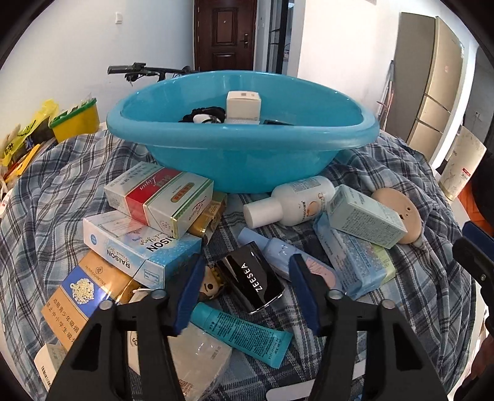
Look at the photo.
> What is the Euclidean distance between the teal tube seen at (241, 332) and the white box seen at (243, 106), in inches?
12.2 inches
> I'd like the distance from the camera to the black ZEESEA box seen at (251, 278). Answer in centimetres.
11.0 centimetres
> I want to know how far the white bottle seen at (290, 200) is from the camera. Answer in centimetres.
15.7 centimetres
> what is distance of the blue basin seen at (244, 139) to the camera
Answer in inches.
3.9 inches
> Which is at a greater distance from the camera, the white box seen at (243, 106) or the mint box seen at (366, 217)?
the white box
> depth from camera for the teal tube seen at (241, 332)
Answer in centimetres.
10.3 centimetres
